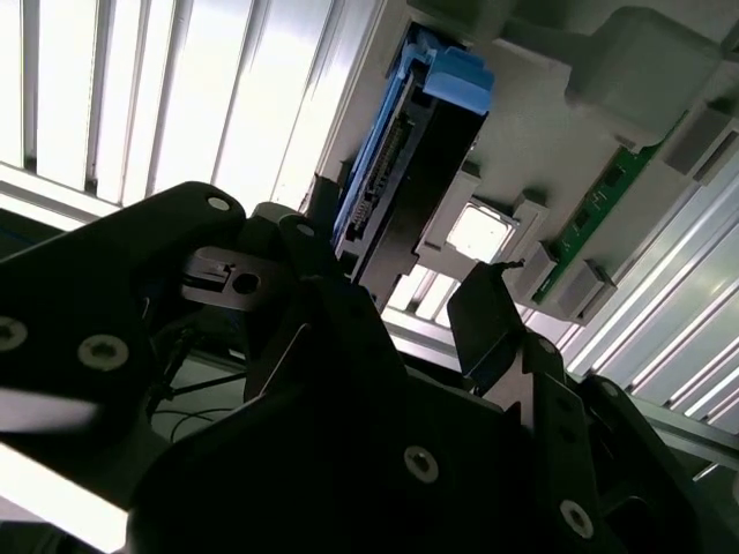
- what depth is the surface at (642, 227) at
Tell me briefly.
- In this image, the depth of the surface at (642, 227) is roughly 11.3 in.
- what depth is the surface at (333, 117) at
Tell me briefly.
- In this image, the depth of the surface at (333, 117) is roughly 10.5 in.
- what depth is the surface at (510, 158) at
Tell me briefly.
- In this image, the depth of the surface at (510, 158) is roughly 10.6 in.
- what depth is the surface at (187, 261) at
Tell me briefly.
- In this image, the depth of the surface at (187, 261) is roughly 3.7 in.
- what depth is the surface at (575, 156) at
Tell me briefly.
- In this image, the depth of the surface at (575, 156) is roughly 10.5 in.
